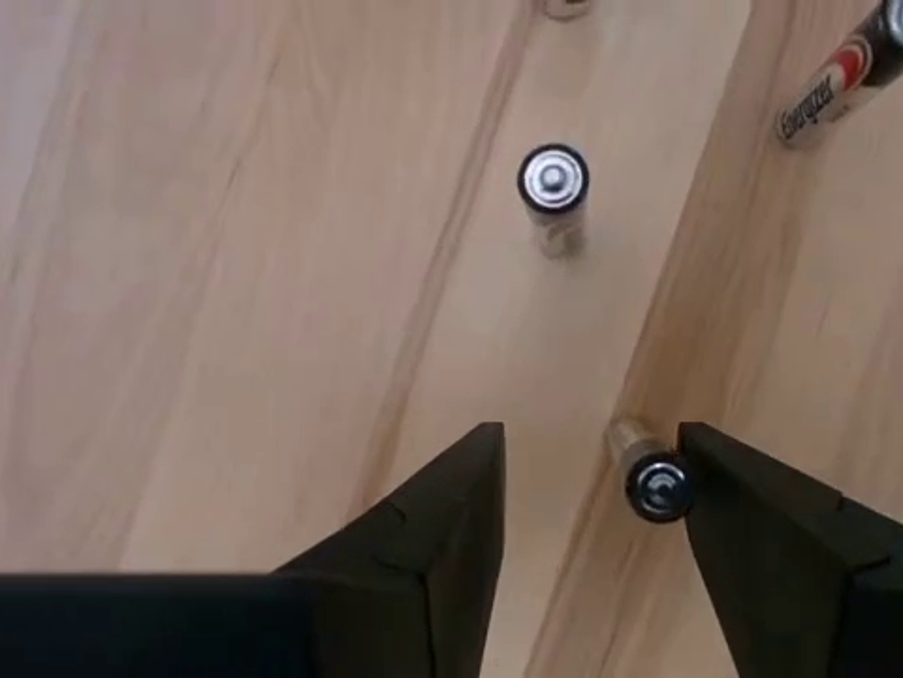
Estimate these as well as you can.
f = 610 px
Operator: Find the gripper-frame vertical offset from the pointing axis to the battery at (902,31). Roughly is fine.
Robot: 3 inches up.
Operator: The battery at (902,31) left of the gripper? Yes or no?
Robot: No.
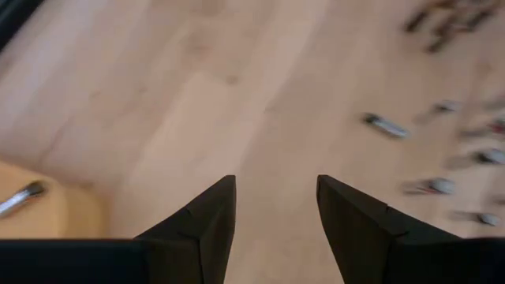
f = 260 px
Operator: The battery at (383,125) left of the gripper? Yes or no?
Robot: No.
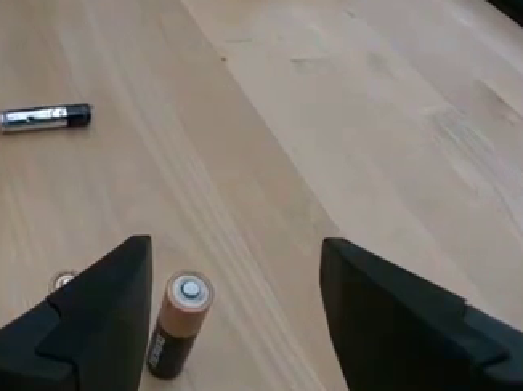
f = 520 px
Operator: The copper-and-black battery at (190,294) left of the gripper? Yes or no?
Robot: Yes.
